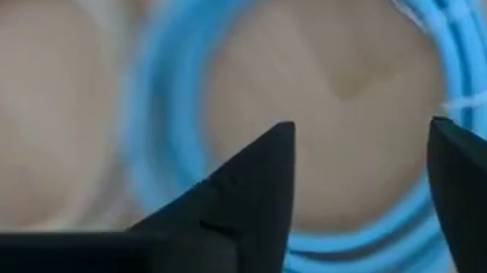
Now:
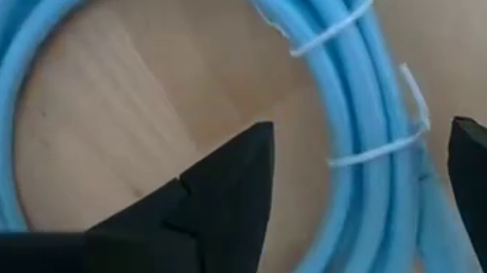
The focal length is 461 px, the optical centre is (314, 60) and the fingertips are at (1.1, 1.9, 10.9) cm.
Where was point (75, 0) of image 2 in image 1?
out of view
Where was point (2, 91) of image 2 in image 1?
[201, 64]
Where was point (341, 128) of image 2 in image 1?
[455, 81]
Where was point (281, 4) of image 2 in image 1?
out of view
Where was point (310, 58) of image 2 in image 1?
[437, 32]
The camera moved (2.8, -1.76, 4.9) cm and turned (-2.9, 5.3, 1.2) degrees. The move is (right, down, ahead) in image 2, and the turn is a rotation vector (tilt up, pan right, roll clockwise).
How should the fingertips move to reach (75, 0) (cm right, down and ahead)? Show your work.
Match in image 1: out of view, so can't triangulate
Depth by eye: about 12.6 cm
Right of the camera = (x - centre x) * depth / focal length = (75 - 314) * 12.6 / 461 = -6.5 cm
Down from the camera = (y - centre y) * depth / focal length = (0 - 60) * 12.6 / 461 = -1.6 cm
Offset = (right, down, depth) - fingertips = (-6.5, -1.6, 12.6) - (1.1, 1.9, 10.9) = (-7.6, -3.5, 1.7) cm
Would closing now pinch that exact spot? no
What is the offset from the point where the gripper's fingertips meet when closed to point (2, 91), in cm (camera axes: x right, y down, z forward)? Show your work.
Match in image 1: (201, 64)
Lens distortion: small
Corrected for the turn = (201, 64) rotated by (2.9, -5.3, -1.2) degrees = (154, 43)
Shift in x = 154 - 2 = 152 px
Pixels from centre = 154 - 314 = -160 px
Depth = (focal length * move right - pixels from centre * move ahead) / shift = (461 * 2.8 - (-160) * 4.9) / 152 = (1290.8 - (-784)) / 152 = 2074.8 / 152 = 13.7 cm
Right of the camera = (x - centre x) * depth / focal length = (2 - 314) * 13.7 / 461 = -9.3 cm
Down from the camera = (y - centre y) * depth / focal length = (91 - 60) * 13.7 / 461 = 0.9 cm
Offset = (right, down, depth) - fingertips = (-9.3, 0.9, 13.7) - (1.1, 1.9, 10.9) = (-10.4, -1.0, 2.8) cm
Would closing now pinch that exact spot? no
